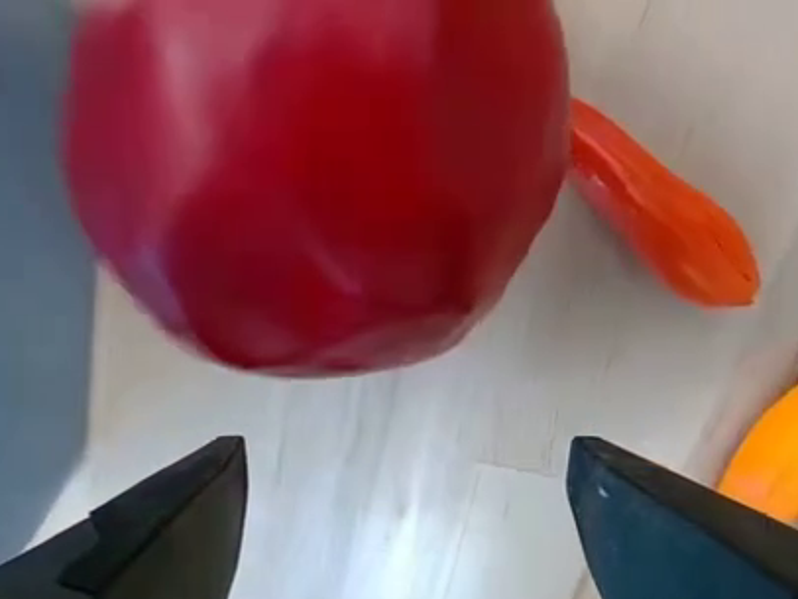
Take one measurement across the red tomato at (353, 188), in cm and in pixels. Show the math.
True size ≈ 6.6 cm
Opposite edges: (69, 188), (559, 188)
Size in the image = 559 − 69 = 490 px
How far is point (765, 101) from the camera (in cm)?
11.0
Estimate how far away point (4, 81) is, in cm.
12.4
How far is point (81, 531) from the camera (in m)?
0.07
